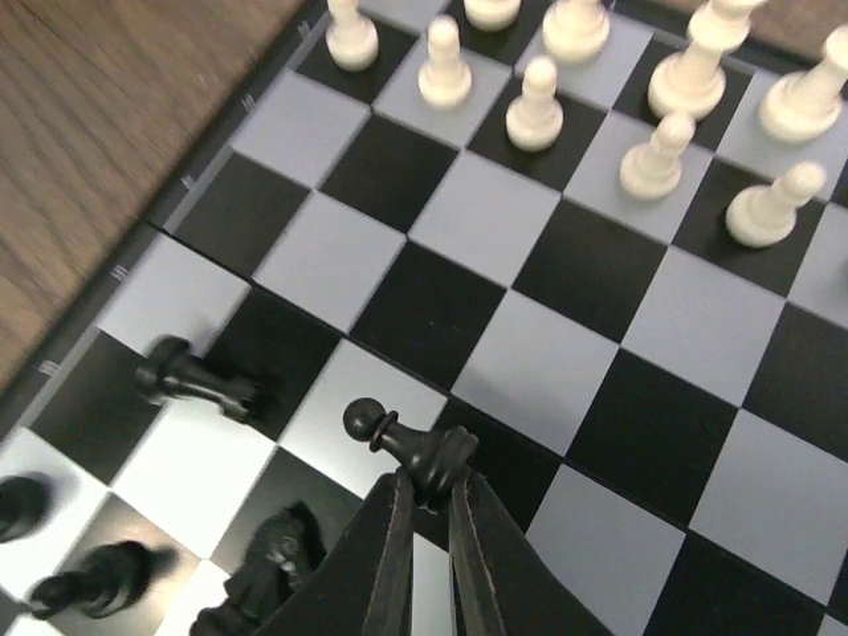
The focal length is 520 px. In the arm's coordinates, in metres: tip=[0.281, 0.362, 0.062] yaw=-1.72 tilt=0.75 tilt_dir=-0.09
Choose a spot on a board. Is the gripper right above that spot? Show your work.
Board: at (349, 244)
Where the gripper would land: (430, 504)
Offset right in the picture ~ -0.024 m
Offset up in the picture ~ 0.067 m
Picture right, in the arm's axes = (cos(yaw), sin(yaw)) = (cos(-1.72), sin(-1.72)) = (-0.149, -0.989)
Picture up, in the arm's axes = (-sin(yaw), cos(yaw)) = (0.989, -0.149)
Move = offset right * picture right + offset up * picture up = -0.024 * (-0.149, -0.989) + 0.067 * (0.989, -0.149) = (0.070, 0.014) m
Target = tip + move = (0.281, 0.362) + (0.070, 0.014) = (0.351, 0.376) m
Distance to move = sqrt(0.070**2 + 0.014**2) = 0.071 m
Lined up (within 0.02 m)? 0.071 >= 0.02, so no
